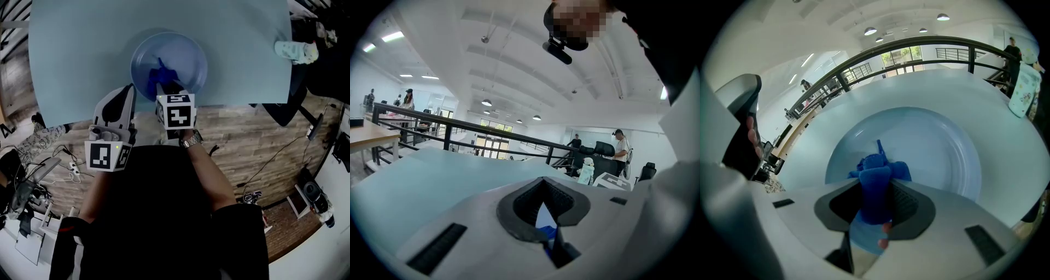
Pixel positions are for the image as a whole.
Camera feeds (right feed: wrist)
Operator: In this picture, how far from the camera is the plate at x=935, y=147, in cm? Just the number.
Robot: 12.3
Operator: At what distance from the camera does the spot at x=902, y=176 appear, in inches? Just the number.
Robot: 4.1
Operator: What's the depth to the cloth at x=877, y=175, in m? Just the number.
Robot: 0.086
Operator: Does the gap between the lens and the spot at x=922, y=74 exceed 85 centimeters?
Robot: no
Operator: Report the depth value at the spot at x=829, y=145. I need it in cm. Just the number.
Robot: 25.7
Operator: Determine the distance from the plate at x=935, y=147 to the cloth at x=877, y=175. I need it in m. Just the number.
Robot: 0.110
